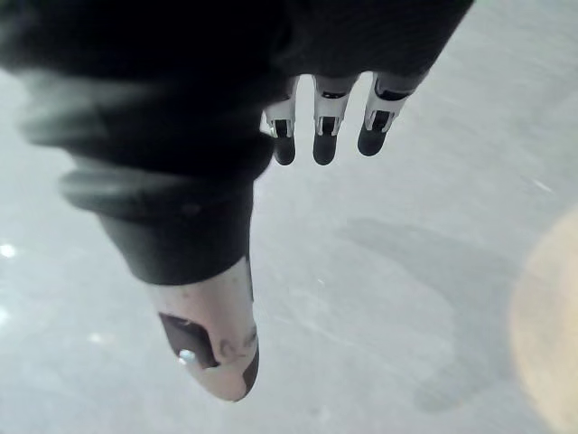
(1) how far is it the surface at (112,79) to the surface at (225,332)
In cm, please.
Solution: Roughly 7.2 centimetres
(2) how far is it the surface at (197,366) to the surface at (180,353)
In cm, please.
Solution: Roughly 1.0 centimetres
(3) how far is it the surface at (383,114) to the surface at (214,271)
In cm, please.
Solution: Roughly 9.8 centimetres
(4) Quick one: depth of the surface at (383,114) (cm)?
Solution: Roughly 11.7 centimetres
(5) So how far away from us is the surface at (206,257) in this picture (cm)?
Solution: Roughly 6.2 centimetres
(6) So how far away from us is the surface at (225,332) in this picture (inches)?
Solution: Roughly 3.3 inches
